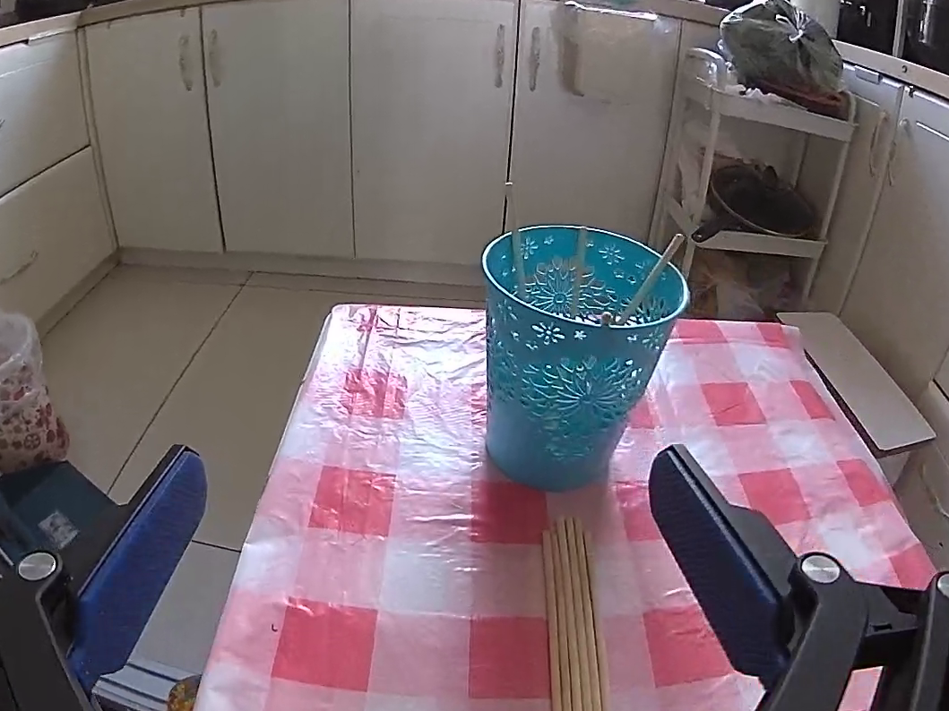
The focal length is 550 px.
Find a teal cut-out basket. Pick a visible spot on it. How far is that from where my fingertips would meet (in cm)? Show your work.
Where the fingertips would meet: pixel (423, 439), depth ≈ 13.1 cm
Teal cut-out basket: pixel (565, 378), depth ≈ 31.7 cm
Ahead = object depth - fingertip depth = 31.7 - 13.1 = 18.6 cm
Right of the fingertips ≈ 8.4 cm
Down from the fingertips ≈ 1.4 cm
Straight-line distance = sqrt(ahead^2 + right^2 + down^2) = sqrt(18.6^2 + 8.4^2 + 1.4^2) = 20.5 cm
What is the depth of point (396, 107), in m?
1.208
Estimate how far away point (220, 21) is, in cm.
112.5
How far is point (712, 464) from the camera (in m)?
0.395
